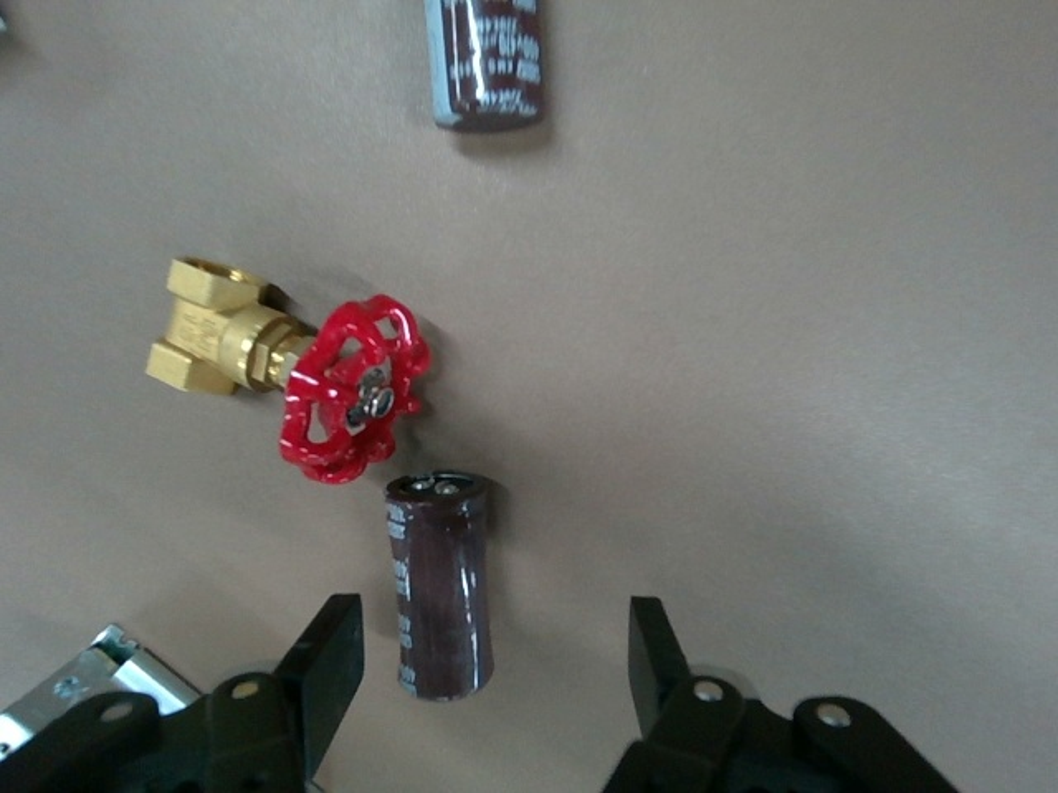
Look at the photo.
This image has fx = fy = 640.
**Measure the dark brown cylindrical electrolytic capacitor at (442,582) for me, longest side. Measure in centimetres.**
6.6 cm

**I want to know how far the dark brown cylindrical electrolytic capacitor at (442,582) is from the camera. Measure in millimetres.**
178 mm

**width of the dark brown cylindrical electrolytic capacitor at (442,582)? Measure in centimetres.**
2.6 cm

